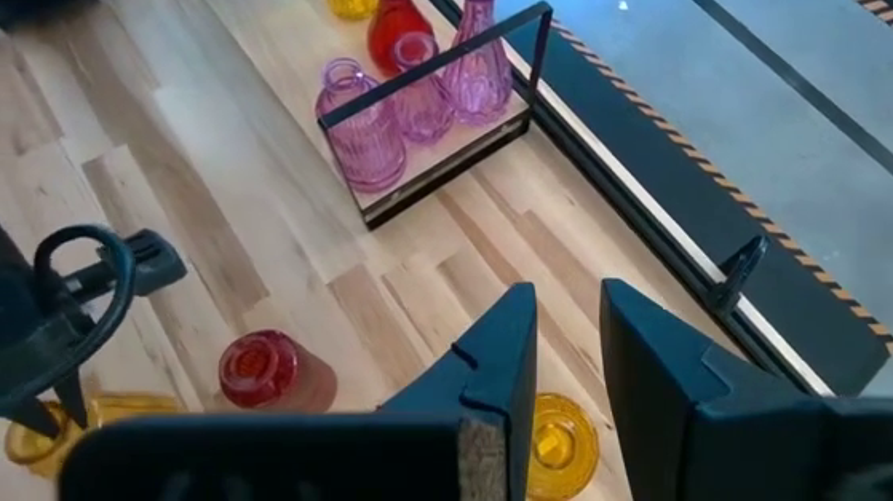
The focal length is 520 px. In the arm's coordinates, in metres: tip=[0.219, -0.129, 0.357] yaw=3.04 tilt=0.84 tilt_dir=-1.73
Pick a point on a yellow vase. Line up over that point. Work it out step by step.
Yellow vase: at (556, 436)
Spot straight below the gripper: (504, 439)
Offset right in the picture ≈ 0.034 m
Offset up in the picture ≈ -0.004 m
Picture right, in the arm's axes = (cos(yaw), sin(yaw)) = (cos(3.04), sin(3.04)) = (-0.995, 0.101)
Picture up, in the arm's axes = (-sin(yaw), cos(yaw)) = (-0.101, -0.995)
Move = offset right · picture right + offset up · picture up = 0.034 · (-0.995, 0.101) + (-0.004) · (-0.101, -0.995) = (-0.033, 0.007) m
Target = tip + move = (0.219, -0.129) + (-0.033, 0.007) = (0.186, -0.122) m
Length of the move = √((-0.033)² + 0.007²) = 0.034 m
Lined up to begin with (within 0.02 m)? 0.034 ≥ 0.02, so no
